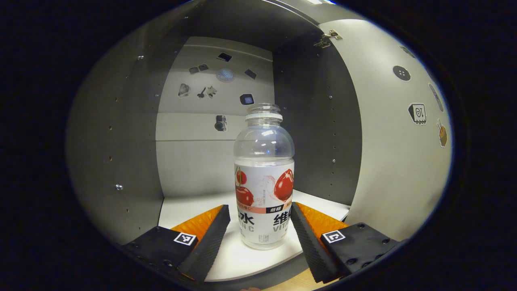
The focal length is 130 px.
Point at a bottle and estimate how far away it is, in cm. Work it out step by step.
Location: (264, 146)
Endpoints: (234, 176), (293, 176)
Apparent size = 293 - 234 = 59 px
Real size: about 5.4 cm
Distance from the camera = focal length * real size / apparent size = 130 * 5.4 / 59 = 11.9 cm
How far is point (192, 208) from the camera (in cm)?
22.5
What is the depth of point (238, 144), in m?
0.123
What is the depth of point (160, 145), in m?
0.250
